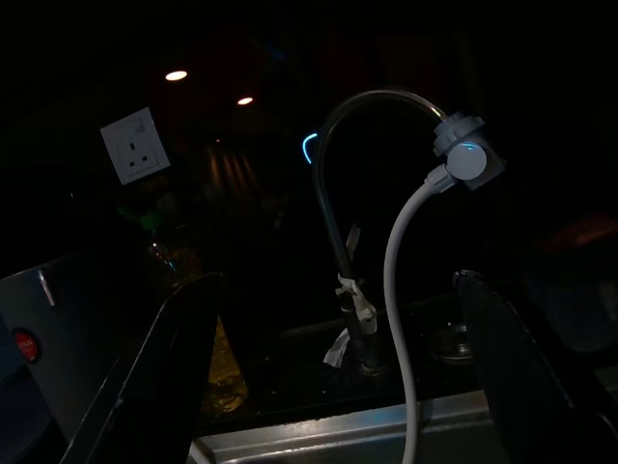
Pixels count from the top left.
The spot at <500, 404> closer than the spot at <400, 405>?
Yes

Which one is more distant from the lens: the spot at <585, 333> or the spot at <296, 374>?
The spot at <296, 374>

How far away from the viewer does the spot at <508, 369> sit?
Roughly 77 mm

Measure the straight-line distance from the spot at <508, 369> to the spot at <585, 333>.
Roughly 387 mm

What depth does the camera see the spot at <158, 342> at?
Roughly 73 mm

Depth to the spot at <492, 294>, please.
Roughly 83 mm

